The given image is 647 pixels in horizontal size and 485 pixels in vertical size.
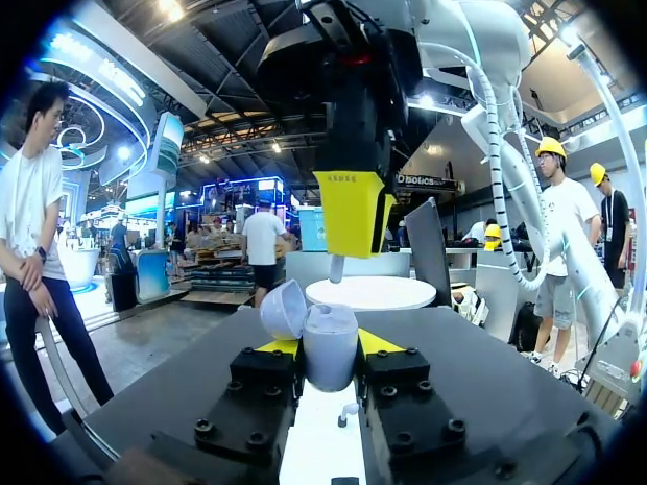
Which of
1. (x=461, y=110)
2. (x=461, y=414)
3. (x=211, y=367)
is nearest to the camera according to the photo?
(x=461, y=414)

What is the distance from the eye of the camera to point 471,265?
2.334 meters

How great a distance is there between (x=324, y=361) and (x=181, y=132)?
4.172m

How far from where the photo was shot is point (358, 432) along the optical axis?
0.559 feet

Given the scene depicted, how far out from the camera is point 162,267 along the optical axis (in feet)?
8.730

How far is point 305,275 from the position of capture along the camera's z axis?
4.552 ft

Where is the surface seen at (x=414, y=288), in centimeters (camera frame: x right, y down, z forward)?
(45.7, 22.9, 101.9)

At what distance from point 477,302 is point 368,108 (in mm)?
1557

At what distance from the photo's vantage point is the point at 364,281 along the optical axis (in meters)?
1.266

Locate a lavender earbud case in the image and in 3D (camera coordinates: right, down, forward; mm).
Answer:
[330,346], at (3, 45, 88)

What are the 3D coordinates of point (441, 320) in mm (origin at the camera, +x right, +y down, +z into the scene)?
(321, 212, 507)

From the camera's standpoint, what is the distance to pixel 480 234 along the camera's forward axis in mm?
2547

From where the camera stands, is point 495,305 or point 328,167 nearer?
point 328,167

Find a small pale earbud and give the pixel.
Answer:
(337, 268)

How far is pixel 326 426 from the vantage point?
184mm

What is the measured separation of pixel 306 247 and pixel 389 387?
143.0cm

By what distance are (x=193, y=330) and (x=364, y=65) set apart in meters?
2.484

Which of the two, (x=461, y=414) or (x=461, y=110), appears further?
(x=461, y=110)

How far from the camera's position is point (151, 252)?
2437 mm
